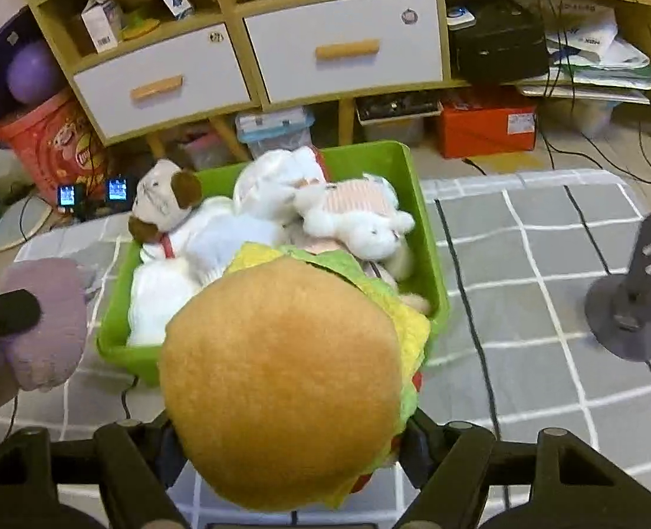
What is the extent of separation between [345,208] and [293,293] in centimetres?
21.6

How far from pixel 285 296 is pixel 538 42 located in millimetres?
890

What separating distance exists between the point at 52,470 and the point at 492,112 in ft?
3.28

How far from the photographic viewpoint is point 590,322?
0.31 metres

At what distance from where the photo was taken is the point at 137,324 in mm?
318

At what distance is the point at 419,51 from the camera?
792mm

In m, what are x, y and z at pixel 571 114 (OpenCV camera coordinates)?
(0.629, -0.391, 0.947)

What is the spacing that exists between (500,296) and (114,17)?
914 mm

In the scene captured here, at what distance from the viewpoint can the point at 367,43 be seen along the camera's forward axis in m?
0.78

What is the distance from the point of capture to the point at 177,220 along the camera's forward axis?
0.36m

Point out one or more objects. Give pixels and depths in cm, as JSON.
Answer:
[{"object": "green bin", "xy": [428, 260], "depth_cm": 30.1}, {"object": "dark phone stand", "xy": [647, 296], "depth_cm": 25.2}, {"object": "plush hamburger", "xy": [282, 380], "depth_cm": 9.0}, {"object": "grey checked cloth", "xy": [553, 302], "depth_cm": 32.9}, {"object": "bulldog plush", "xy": [164, 199], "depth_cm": 34.8}]

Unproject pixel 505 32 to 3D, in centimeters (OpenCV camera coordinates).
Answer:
(34.9, -44.8, 70.9)

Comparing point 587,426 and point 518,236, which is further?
point 518,236

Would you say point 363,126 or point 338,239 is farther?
point 363,126

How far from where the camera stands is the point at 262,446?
90 mm

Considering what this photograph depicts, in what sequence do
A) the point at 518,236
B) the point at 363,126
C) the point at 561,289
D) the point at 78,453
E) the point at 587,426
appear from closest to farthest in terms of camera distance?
the point at 78,453, the point at 587,426, the point at 561,289, the point at 518,236, the point at 363,126

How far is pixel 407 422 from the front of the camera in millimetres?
105

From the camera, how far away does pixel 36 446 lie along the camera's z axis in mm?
67
